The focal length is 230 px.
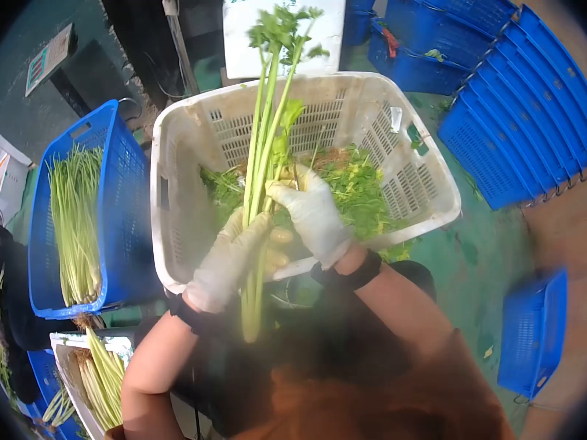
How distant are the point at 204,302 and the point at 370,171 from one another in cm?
71.5

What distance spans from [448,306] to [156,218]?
944 millimetres

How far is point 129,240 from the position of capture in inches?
19.40

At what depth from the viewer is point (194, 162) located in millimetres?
682

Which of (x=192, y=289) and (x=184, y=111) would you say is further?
(x=184, y=111)

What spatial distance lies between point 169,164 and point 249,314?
41.0 cm

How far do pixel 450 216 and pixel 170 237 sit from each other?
0.61 m

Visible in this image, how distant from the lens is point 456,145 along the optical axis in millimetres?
865

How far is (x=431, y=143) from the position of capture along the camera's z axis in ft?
1.57

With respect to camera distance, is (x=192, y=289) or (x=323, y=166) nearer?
(x=192, y=289)

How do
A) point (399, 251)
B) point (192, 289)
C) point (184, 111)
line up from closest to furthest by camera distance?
point (192, 289)
point (184, 111)
point (399, 251)

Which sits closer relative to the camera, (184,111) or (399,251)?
(184,111)

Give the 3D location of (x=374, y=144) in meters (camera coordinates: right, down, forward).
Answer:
(0.286, -0.270, 0.735)

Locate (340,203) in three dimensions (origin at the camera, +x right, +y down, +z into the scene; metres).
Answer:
(0.150, -0.053, 0.704)

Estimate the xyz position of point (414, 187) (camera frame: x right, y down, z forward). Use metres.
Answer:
(0.352, -0.095, 0.589)

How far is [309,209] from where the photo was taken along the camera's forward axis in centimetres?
25.5

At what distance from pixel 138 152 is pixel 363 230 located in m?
0.83

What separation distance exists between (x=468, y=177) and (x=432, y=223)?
2.541 ft

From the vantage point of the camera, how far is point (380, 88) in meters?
0.57

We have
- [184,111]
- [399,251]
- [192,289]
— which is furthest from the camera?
[399,251]

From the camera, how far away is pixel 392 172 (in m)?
0.67

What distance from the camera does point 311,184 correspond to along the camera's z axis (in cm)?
27.4

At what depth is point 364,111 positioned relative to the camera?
67.9 cm
